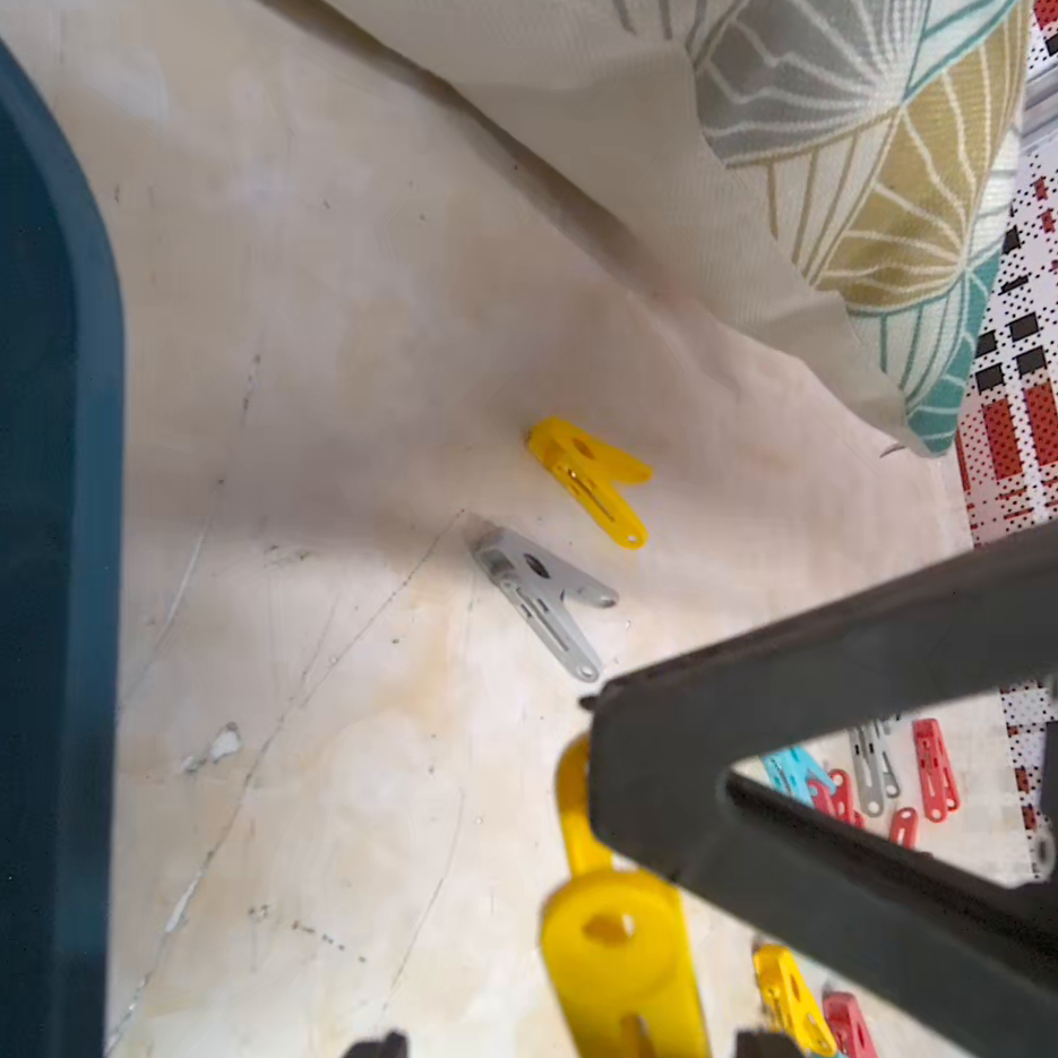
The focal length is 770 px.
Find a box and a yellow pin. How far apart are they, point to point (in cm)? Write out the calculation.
Box: at (97, 564), depth ≈ 9.4 cm
Yellow pin: at (624, 982), depth ≈ 8.2 cm
Difference across the image ≈ 7.7 cm
Depth difference = 9.4 - 8.2 = 1.2 cm
Total distance = sqrt(difference across the image^2 + depth difference^2) = sqrt(7.7^2 + 1.2^2) = 7.8 cm
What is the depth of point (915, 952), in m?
0.073
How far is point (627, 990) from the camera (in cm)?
8.3
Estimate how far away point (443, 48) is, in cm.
19.4
